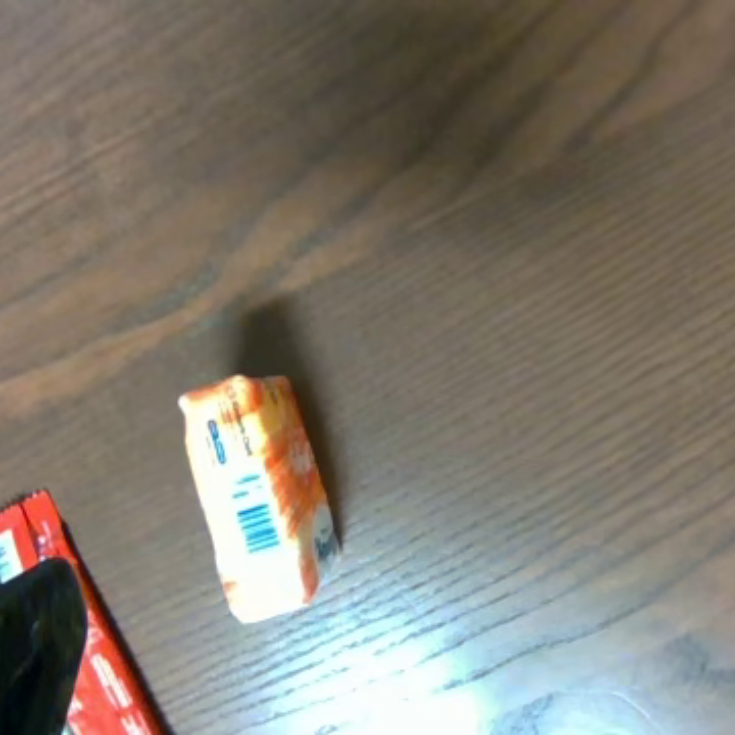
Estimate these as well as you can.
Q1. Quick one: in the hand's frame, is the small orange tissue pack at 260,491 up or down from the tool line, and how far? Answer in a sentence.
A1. In the gripper frame, the vertical correction needed to align with the small orange tissue pack at 260,491 is 1.9 inches down.

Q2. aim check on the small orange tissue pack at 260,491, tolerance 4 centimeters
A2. No.

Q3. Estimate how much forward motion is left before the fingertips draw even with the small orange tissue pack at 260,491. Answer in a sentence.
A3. In the pointing direction, the distance still to close between the jaws and the small orange tissue pack at 260,491 is 3.8 inches.

